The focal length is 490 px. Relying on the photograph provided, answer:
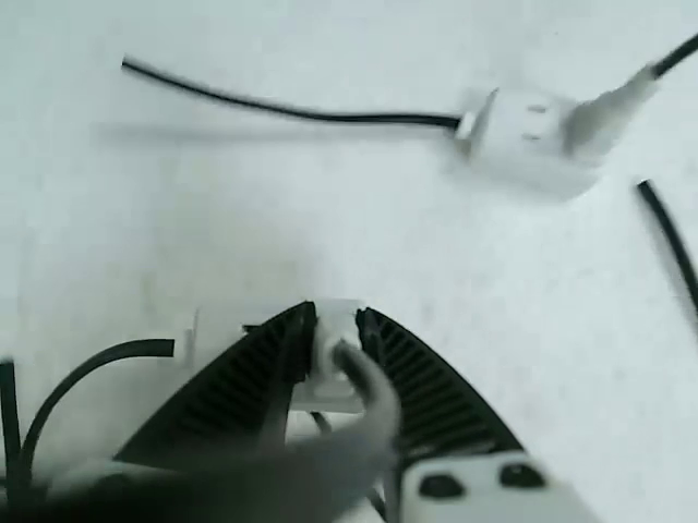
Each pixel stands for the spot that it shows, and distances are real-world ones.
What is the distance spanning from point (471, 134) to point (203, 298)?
0.407ft

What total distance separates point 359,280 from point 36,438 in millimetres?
130

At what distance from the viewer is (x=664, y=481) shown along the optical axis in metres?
0.171

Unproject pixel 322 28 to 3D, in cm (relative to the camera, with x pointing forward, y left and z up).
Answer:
(21.4, 1.6, 10.1)

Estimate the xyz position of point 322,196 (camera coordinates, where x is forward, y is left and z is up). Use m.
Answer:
(0.198, 0.015, 0.026)

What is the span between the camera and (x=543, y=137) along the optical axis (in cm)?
18.0

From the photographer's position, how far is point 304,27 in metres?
0.215

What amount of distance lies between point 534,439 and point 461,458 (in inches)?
4.26

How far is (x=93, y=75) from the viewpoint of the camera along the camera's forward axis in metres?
0.210

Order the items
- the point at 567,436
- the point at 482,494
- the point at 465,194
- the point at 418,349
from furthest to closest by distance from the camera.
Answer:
the point at 465,194 → the point at 567,436 → the point at 418,349 → the point at 482,494

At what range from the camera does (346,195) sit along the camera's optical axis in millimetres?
197

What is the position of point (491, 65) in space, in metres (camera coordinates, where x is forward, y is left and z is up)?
(0.210, -0.056, 0.083)

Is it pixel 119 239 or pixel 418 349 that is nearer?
pixel 418 349

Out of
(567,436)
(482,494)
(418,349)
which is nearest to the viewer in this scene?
(482,494)

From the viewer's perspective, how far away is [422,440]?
0.087 metres

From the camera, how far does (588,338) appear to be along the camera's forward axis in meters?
0.183

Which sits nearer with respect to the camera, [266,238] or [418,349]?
[418,349]

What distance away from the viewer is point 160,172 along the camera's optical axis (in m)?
0.200

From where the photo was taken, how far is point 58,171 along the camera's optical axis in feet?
0.658

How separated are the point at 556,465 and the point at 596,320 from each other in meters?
0.054

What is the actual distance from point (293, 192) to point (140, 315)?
0.248ft

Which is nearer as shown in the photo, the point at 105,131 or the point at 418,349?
the point at 418,349
